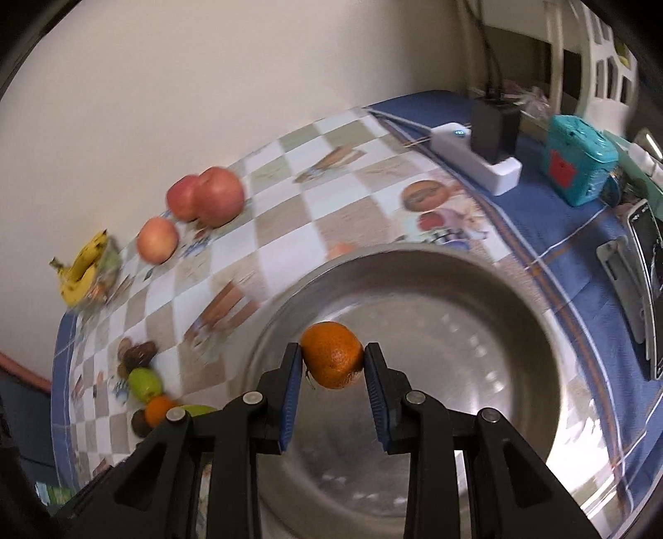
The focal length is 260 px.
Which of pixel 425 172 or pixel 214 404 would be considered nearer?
pixel 214 404

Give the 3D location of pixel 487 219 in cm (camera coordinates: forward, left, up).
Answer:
(19.8, -14.6, 6.0)

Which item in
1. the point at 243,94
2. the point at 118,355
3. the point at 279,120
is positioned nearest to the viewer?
the point at 118,355

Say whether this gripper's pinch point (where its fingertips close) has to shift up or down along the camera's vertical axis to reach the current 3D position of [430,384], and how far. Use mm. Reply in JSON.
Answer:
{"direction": "down", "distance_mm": 34}

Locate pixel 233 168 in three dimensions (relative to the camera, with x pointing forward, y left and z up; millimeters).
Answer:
(389, 168, 204)

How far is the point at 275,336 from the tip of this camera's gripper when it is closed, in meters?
0.076

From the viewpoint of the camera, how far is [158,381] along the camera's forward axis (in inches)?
8.69

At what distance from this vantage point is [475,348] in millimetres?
159

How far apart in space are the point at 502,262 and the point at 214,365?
0.281 meters

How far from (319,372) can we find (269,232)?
0.632 feet

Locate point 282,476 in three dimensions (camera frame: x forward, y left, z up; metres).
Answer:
(0.144, 0.034, -0.139)

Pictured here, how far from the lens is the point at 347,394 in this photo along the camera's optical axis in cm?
17.7

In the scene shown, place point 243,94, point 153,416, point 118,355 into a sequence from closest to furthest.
point 153,416, point 118,355, point 243,94

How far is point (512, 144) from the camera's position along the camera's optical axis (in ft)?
0.584

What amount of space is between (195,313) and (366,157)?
11.09 inches

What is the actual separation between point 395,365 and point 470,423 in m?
0.111

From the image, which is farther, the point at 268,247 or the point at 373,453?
the point at 268,247

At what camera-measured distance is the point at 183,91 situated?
0.868 ft

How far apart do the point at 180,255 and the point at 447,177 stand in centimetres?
35.7

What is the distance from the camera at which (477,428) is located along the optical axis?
0.061 meters

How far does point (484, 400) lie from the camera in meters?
0.141

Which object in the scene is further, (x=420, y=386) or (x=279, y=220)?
(x=279, y=220)

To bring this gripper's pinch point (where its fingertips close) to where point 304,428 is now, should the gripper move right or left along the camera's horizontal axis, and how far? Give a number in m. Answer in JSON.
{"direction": "left", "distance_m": 0.021}

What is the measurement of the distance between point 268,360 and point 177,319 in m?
0.154

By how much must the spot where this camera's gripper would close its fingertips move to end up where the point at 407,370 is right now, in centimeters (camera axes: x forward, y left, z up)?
(4.2, -5.5, -2.5)

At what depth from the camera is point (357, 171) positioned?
11.10 inches

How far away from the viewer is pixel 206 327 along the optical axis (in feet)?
0.797
